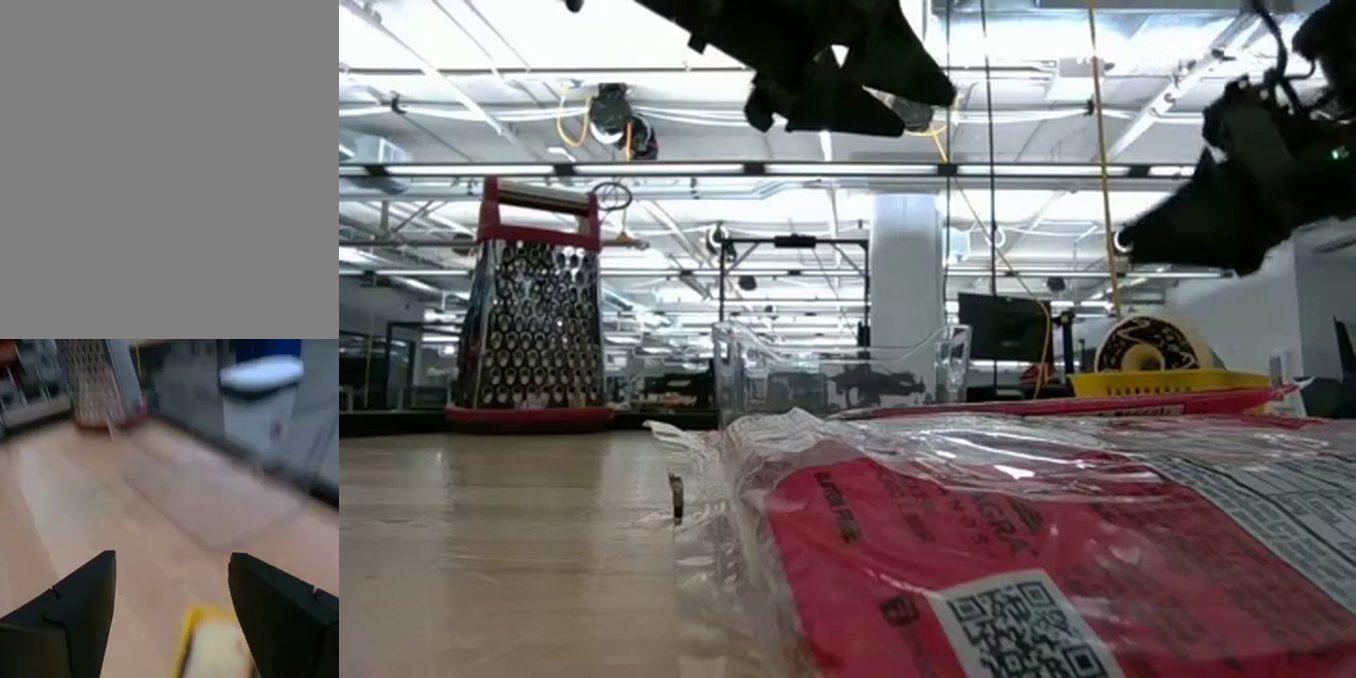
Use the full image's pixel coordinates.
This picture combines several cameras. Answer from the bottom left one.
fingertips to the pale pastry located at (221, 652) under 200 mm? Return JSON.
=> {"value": true}
